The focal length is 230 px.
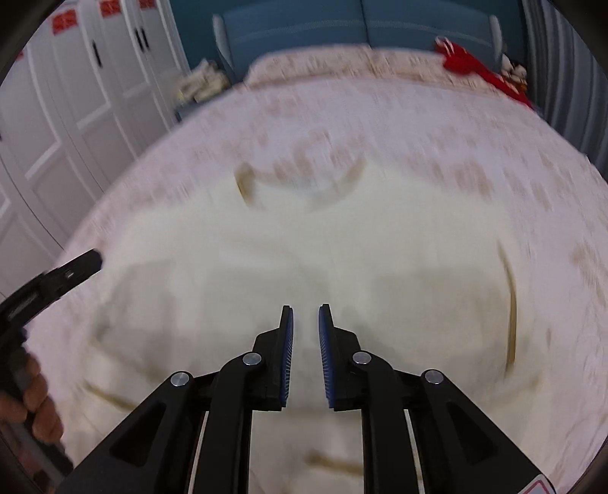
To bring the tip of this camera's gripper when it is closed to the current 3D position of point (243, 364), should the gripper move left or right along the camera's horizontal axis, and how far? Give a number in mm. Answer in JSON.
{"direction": "left", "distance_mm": 22}

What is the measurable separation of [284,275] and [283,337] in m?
0.138

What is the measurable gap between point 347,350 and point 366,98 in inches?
29.97

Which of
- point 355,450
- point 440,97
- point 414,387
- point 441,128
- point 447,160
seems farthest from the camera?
point 440,97

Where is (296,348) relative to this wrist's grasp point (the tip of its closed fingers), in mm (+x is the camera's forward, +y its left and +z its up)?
(45, 8, -36)

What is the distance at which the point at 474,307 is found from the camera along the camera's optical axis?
18.0 cm

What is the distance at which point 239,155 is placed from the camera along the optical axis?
448mm

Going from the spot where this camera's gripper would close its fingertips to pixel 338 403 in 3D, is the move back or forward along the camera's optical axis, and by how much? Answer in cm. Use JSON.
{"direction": "back", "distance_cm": 6.6}

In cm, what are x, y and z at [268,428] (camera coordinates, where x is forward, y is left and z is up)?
(13.6, 2.7, -12.5)

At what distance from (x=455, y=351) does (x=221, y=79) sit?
6.029 feet

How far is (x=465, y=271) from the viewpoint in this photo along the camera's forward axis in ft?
0.673

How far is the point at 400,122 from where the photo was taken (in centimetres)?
45.1

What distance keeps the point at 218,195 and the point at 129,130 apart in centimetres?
134.8

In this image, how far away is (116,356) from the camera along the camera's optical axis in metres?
0.181

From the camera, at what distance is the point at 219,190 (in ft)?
1.207

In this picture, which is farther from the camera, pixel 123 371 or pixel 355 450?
pixel 123 371

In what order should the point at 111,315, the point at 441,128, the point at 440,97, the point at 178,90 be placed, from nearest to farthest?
the point at 111,315, the point at 441,128, the point at 440,97, the point at 178,90

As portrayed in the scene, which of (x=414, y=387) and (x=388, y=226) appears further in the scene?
(x=388, y=226)

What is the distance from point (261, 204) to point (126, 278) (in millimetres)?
225

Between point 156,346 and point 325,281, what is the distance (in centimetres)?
18.3

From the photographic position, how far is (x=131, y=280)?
0.834ft

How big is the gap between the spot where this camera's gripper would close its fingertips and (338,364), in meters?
0.053

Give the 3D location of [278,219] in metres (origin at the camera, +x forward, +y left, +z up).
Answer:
(0.297, 0.035, 0.046)

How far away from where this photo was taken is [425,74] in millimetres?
781

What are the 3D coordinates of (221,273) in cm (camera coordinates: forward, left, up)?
(23.4, 8.8, -1.8)

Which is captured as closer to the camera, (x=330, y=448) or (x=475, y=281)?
(x=330, y=448)

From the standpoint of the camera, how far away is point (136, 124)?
3.452 ft
